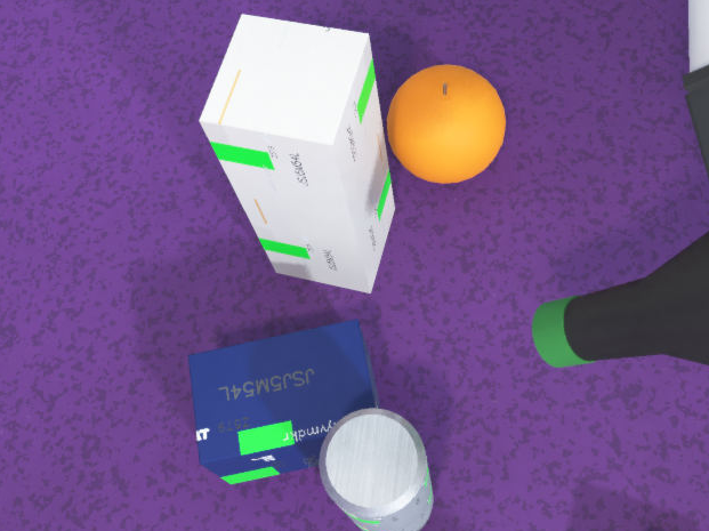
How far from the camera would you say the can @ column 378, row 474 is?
about 41.5 cm
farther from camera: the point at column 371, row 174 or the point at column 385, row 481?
the point at column 371, row 174
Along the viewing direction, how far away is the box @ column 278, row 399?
about 49.6 cm
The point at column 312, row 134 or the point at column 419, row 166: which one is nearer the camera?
the point at column 312, row 134
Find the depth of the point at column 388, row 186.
about 57.8 cm
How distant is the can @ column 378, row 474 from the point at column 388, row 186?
about 22.4 cm
